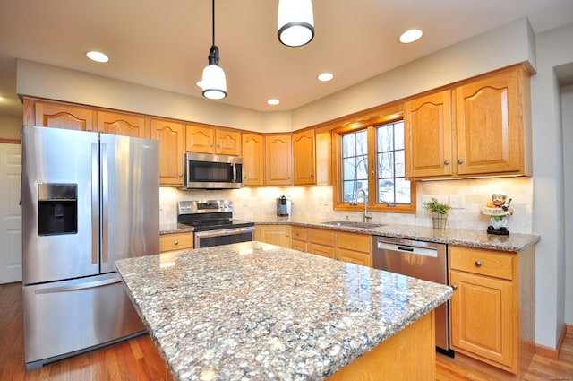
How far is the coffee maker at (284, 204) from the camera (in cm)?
411.3
